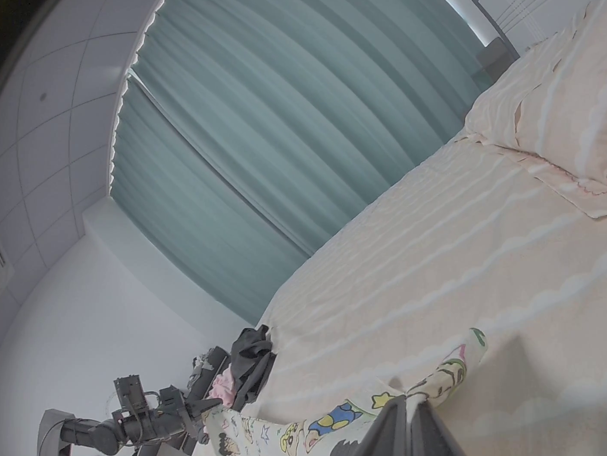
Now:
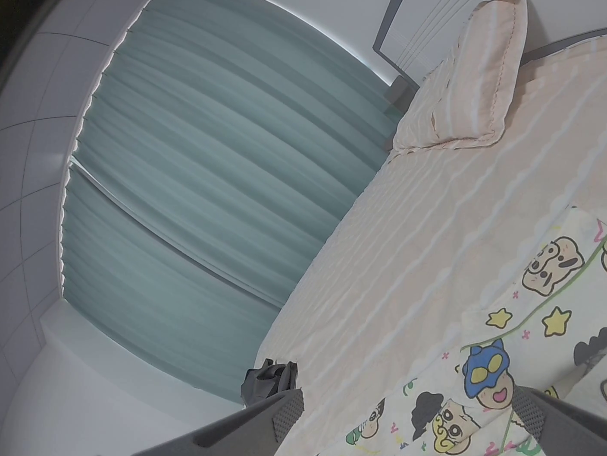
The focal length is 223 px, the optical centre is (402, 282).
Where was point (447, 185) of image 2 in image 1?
[492, 252]
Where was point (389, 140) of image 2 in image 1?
[465, 113]
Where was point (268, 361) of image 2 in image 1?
[264, 328]
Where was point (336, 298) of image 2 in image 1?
[327, 310]
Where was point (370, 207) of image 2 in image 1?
[411, 198]
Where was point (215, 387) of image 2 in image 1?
[236, 307]
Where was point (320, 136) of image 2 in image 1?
[389, 87]
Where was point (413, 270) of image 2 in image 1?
[379, 380]
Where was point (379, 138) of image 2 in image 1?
[459, 106]
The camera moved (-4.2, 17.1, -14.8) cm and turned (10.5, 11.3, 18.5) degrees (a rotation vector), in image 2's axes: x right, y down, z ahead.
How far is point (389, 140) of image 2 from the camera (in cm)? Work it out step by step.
Same point in image 1: (465, 113)
Lens distortion: too large to triangulate
Estimated depth: about 132.2 cm
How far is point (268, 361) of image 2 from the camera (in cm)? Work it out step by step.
Same point in image 1: (264, 328)
Lens distortion: too large to triangulate
Estimated depth: about 71.5 cm
